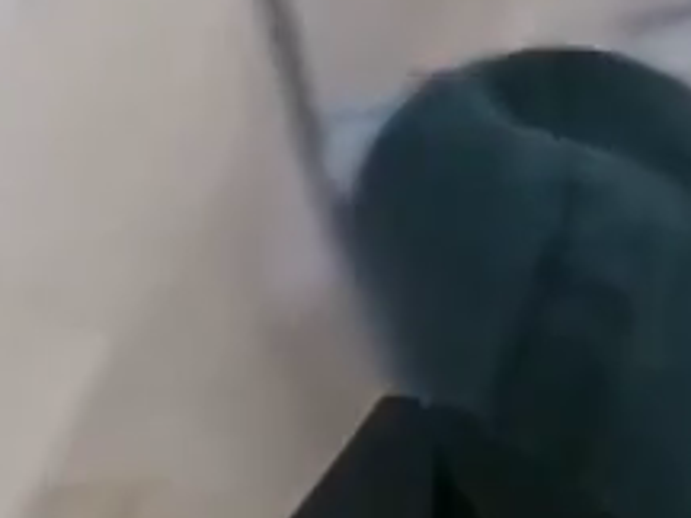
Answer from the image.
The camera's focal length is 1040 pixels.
Compute the depth of pixel (574, 39) in camera coordinates.
Around 23.8 cm.

distance from pixel (270, 151) to pixel (439, 71)?
Around 4.0 cm.

What's the distance to pixel (439, 71) from the camera position?
Around 22.1 cm.

Need depth of pixel (321, 382) from the camera.
Around 20.4 cm.

